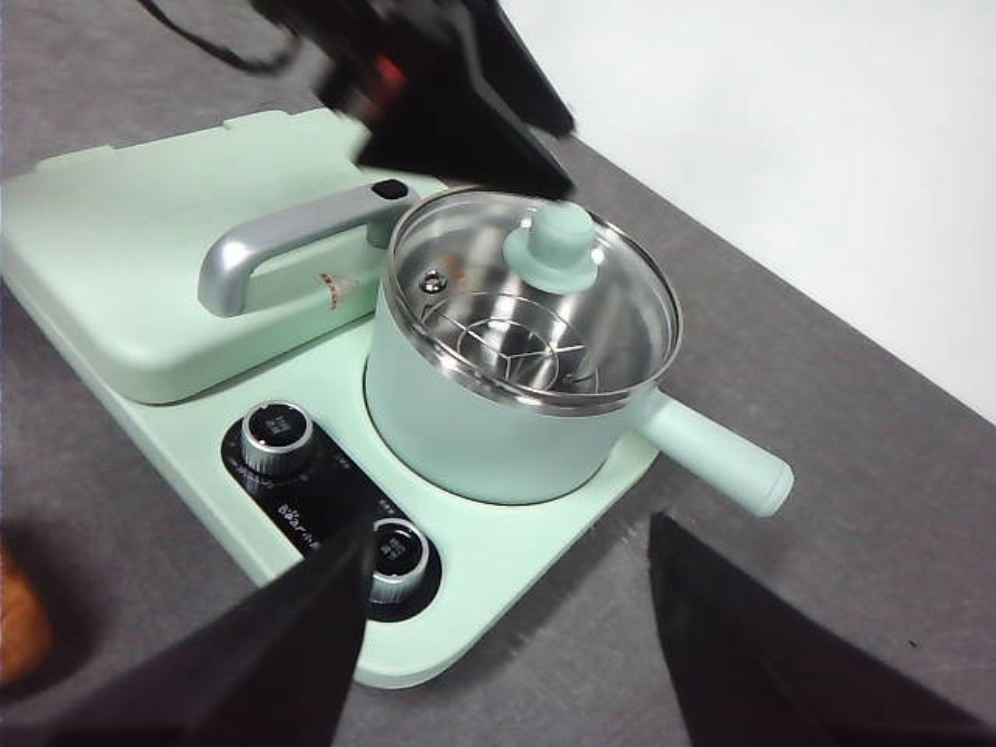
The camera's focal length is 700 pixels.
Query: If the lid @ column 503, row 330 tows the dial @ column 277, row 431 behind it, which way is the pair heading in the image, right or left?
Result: Right
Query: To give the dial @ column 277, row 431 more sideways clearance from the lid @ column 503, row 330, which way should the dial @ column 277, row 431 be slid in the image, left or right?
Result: Left
